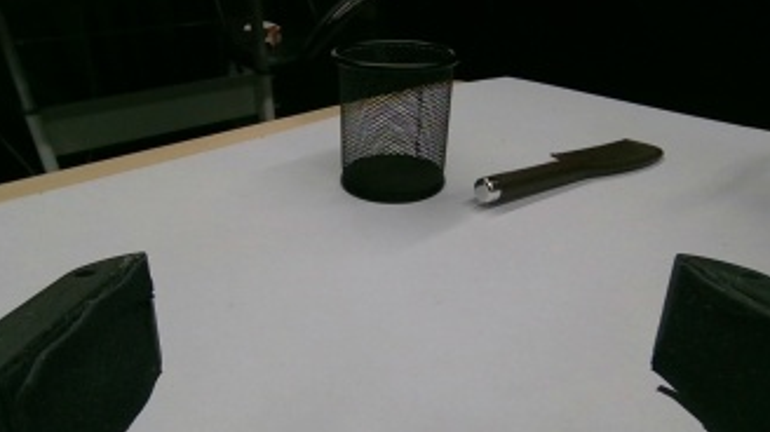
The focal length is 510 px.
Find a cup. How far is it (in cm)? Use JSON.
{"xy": [397, 71], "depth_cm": 32.7}
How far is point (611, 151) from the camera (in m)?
0.444
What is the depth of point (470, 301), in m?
0.282
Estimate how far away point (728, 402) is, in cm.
7.6
